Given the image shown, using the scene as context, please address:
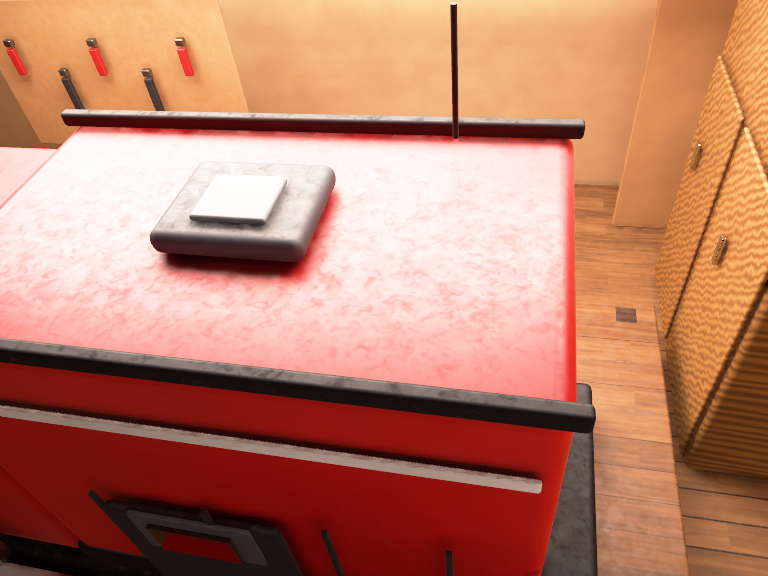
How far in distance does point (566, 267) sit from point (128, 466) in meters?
1.233

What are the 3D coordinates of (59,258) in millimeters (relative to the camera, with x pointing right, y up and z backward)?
(-824, 75, -1563)

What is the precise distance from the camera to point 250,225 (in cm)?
146.9

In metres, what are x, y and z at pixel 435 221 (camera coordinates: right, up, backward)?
(0.127, 0.164, -1.522)

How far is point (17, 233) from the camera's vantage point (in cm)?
165.6

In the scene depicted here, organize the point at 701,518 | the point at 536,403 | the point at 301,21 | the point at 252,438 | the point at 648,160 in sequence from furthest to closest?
the point at 301,21
the point at 648,160
the point at 701,518
the point at 252,438
the point at 536,403

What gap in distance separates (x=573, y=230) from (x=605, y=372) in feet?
5.402

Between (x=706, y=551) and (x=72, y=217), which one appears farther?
(x=706, y=551)

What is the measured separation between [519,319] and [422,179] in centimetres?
54.9

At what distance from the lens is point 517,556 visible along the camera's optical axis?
1.540 m

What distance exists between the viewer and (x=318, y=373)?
1.168 m

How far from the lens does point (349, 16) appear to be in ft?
13.403

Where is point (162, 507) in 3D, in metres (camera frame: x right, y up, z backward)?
(-0.649, -0.643, -1.804)

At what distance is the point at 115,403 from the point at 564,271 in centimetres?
105.0

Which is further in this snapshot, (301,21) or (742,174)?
(301,21)

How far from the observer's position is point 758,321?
7.340ft

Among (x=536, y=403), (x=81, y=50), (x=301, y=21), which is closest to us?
(x=536, y=403)

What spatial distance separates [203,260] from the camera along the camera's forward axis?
4.931 feet

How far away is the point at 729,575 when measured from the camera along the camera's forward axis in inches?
103.93

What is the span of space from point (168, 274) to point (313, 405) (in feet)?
1.730

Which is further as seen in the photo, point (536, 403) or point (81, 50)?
point (81, 50)

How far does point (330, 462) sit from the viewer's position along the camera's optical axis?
131.7 centimetres

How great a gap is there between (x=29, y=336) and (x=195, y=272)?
0.384 m
